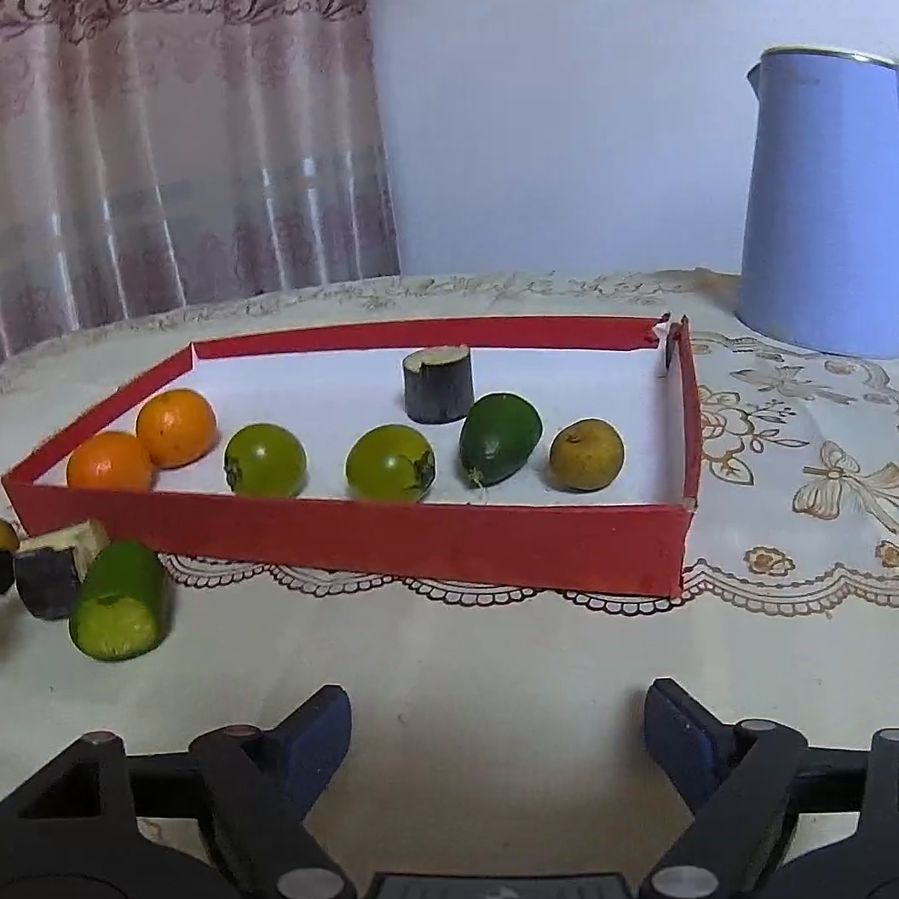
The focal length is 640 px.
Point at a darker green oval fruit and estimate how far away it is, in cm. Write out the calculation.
Pixel: (502, 429)
Edges: (463, 421), (528, 459)
Size in the image = sqrt((528 - 463)^2 + (459 - 421)^2) = 75 px
Physical size: about 3.0 cm
Depth = focal length * physical size / size in the image = 640 * 3.0 / 75 = 25.6 cm
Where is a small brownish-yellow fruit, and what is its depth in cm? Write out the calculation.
Pixel: (587, 452)
Edges: (550, 455), (624, 455)
Size in the image = 624 - 550 = 74 px
Physical size: about 2.8 cm
Depth = focal length * physical size / size in the image = 640 * 2.8 / 74 = 24.2 cm
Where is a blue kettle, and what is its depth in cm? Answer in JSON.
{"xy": [838, 263], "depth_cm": 36.4}
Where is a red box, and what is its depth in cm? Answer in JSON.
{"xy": [326, 383], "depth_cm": 36.6}
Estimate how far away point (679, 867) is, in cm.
5.9
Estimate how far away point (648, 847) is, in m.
0.13
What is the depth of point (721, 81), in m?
0.78
